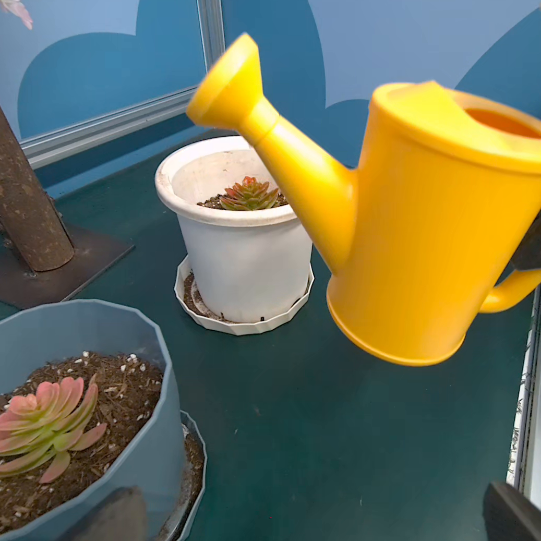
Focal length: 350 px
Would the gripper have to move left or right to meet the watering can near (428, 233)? right
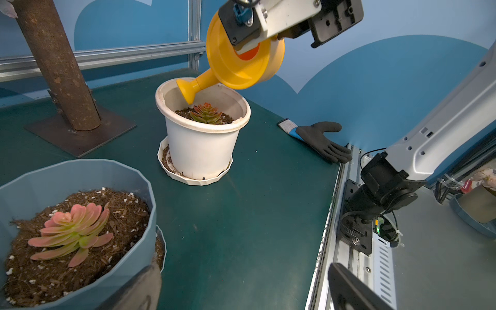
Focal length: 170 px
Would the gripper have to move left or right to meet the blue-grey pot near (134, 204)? left
